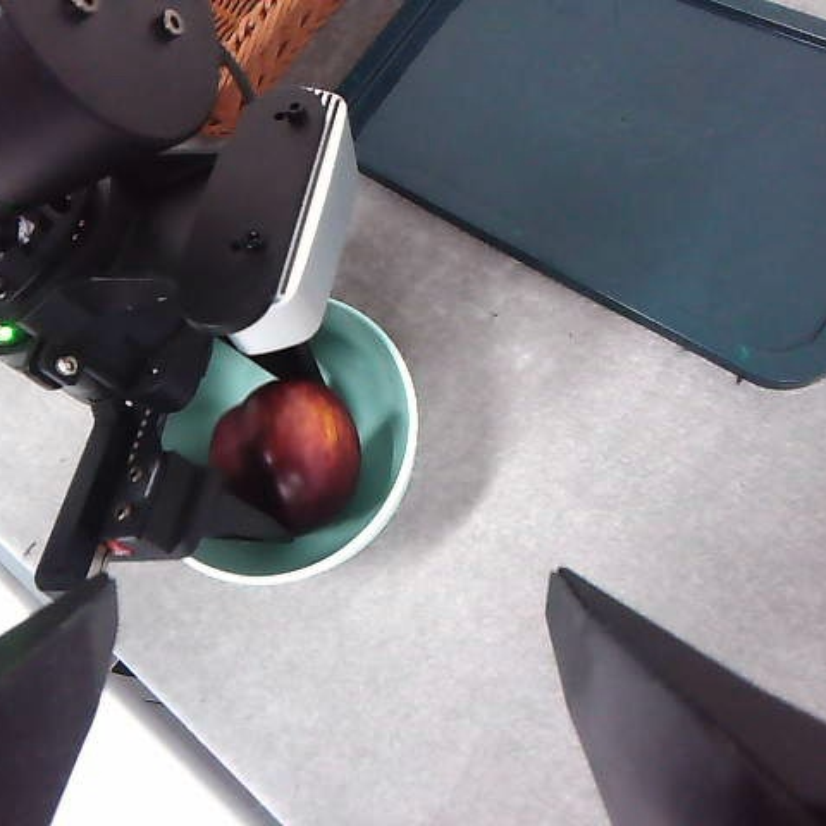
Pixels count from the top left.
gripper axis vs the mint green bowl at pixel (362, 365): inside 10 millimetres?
No.
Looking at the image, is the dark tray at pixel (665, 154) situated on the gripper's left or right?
right
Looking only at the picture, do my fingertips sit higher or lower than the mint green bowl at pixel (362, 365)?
Lower.
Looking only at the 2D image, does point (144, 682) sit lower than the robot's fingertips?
Yes.
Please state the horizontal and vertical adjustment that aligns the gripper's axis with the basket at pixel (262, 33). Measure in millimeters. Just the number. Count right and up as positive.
-33, 104
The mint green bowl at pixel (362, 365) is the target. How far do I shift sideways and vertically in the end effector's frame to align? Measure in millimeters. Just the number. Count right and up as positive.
12, -27
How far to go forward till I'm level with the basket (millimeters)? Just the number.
296
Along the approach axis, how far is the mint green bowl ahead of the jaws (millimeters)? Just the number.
203
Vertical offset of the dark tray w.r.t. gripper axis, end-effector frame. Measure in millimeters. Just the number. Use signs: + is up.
53
